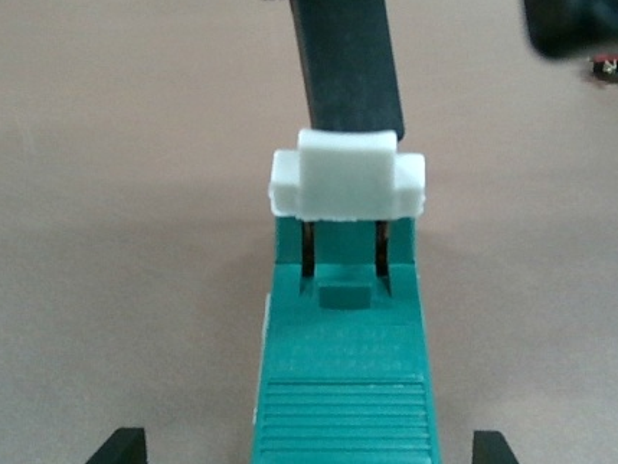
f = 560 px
In this picture, how far from the camera is point <440, 90>? No need to be exact.
31 centimeters

Estimate the extra distance from the camera to point <187, 19> compared with point <173, 84>. No need to be exact.
8 centimeters

What distance is the load switch at <343, 389> from the camera at? No need to be exact.
13 centimeters

Who's farther from the camera here, point <428, 111> or point <39, 448>?
Point <428, 111>

What depth would a depth sensor at the camera report for point <363, 141>? No need to be exact.
14 centimeters

Say the depth of point <467, 301>. No need to be exact.
19 centimeters

